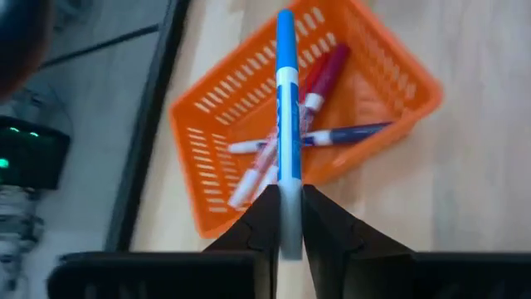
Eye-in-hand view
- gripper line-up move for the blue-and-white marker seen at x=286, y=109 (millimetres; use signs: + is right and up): (-2, 34)
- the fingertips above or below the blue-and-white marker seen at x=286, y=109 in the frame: below
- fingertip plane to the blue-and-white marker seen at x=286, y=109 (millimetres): 16
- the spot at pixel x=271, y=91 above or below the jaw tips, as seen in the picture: above
